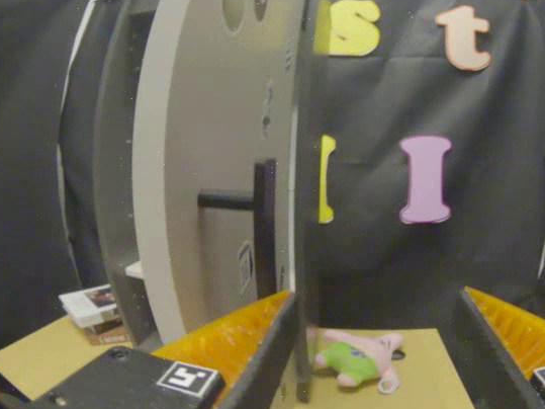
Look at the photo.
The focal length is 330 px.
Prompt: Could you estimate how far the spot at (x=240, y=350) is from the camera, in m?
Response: 0.116 metres.

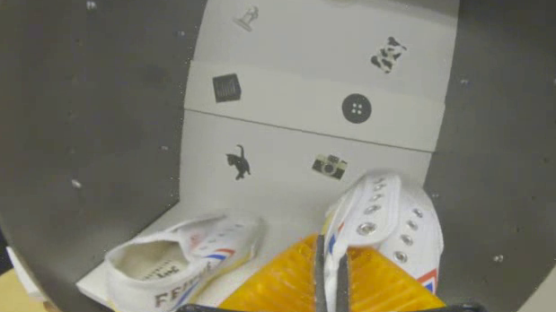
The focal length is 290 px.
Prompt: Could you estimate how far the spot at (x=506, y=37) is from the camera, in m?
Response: 0.187 metres.

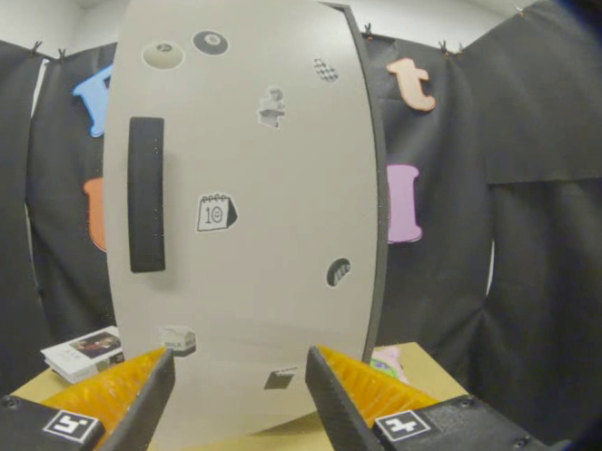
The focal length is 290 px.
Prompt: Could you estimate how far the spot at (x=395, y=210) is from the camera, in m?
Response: 0.989 metres.

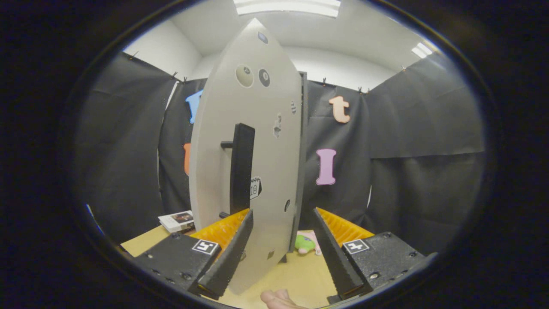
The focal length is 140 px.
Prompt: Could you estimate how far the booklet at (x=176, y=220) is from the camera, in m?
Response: 0.544 metres.

